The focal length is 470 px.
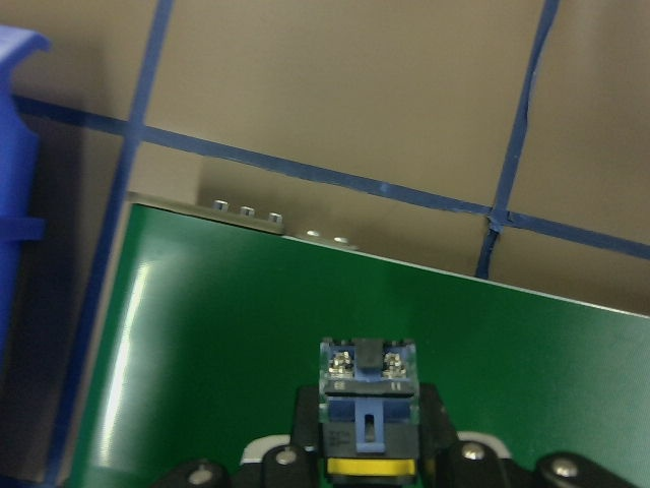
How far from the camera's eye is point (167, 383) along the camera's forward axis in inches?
9.29

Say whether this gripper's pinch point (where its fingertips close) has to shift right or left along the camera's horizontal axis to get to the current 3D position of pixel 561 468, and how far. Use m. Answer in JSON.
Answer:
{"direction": "right", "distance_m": 0.039}

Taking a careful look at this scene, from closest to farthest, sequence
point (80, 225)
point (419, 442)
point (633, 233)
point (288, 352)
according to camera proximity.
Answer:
point (419, 442)
point (288, 352)
point (80, 225)
point (633, 233)

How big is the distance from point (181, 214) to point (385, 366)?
136mm

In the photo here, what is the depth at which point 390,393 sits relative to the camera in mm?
141

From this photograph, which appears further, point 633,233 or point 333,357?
point 633,233

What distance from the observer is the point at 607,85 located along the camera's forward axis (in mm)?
320

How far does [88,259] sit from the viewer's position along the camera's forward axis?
0.302m

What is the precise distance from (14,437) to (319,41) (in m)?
0.324

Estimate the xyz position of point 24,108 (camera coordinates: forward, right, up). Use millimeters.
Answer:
(298, -192, 87)

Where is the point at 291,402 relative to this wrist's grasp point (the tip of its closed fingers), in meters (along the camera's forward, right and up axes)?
(0.081, -0.031, -0.023)

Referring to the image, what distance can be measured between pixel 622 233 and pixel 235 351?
0.886 feet

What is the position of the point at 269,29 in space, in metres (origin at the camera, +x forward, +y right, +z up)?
(0.307, -0.038, 0.141)

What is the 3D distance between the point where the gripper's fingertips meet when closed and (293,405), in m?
0.090

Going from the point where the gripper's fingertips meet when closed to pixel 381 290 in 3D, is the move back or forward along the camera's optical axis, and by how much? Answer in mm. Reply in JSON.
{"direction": "forward", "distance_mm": 84}

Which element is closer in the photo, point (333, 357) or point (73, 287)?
point (333, 357)

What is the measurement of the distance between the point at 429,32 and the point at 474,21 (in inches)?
1.25

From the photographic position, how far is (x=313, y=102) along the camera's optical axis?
30.9 centimetres

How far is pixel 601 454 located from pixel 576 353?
56mm

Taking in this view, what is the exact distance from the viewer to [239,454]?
0.239m

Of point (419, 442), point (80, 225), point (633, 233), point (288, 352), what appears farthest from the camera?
point (633, 233)

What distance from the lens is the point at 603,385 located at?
10.00 inches

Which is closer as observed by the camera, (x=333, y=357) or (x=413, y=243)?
(x=333, y=357)

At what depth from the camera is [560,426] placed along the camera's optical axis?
25.1cm

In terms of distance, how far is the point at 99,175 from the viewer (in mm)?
302

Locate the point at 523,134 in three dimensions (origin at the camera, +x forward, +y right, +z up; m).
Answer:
(0.318, 0.132, 0.075)

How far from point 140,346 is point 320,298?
0.304 feet
